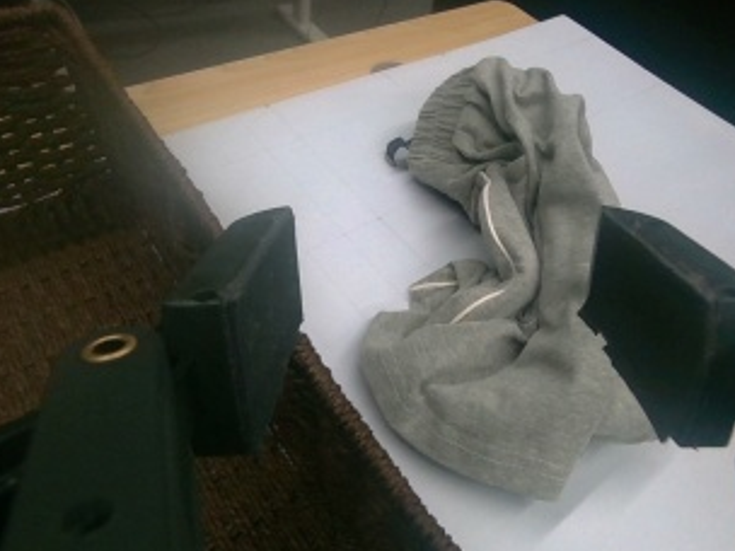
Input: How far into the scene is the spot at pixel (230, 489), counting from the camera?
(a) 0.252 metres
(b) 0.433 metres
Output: a
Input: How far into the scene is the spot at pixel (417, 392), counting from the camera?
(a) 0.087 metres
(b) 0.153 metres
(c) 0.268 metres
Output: c
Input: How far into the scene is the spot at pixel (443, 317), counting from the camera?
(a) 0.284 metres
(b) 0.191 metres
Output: a
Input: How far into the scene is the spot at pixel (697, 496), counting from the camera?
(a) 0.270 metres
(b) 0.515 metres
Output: a
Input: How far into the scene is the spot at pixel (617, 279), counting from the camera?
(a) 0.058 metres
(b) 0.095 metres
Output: b
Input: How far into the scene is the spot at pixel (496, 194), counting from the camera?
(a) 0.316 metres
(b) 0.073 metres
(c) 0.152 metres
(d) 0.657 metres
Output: a
